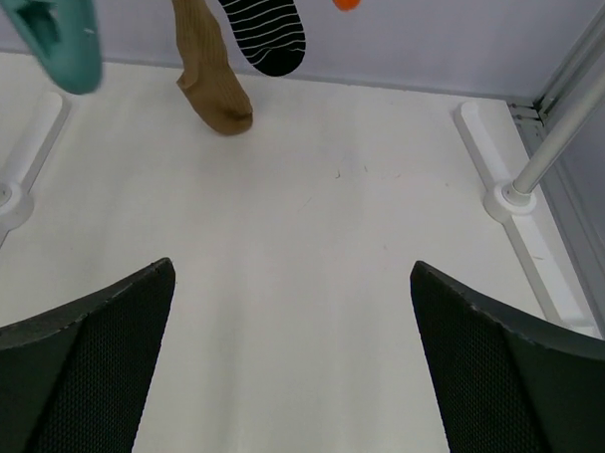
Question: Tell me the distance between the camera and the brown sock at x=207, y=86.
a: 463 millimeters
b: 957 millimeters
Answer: a

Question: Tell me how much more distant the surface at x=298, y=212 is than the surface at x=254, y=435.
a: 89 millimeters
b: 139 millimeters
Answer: b

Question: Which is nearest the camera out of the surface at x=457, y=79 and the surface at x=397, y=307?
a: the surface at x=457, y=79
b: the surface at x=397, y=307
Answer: b

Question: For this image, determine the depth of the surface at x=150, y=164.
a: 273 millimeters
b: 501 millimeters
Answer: b

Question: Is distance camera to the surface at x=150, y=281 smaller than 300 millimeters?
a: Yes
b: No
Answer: a

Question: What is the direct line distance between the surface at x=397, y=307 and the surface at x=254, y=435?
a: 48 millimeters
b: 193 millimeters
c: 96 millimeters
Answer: b

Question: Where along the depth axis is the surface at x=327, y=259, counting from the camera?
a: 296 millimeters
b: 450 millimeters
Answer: b

